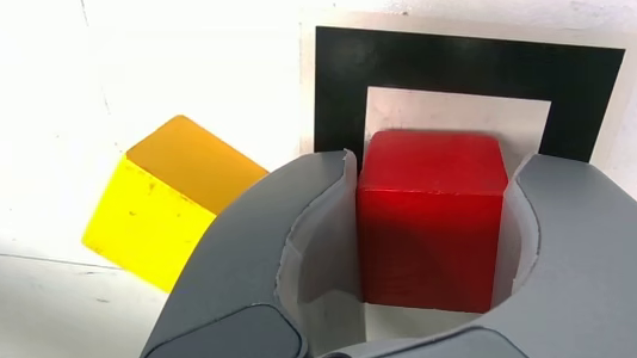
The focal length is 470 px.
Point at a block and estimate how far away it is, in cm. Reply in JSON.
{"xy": [181, 174], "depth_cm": 14.5}
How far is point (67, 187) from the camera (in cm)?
19.2
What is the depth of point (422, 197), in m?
0.118
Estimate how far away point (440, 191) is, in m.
0.117
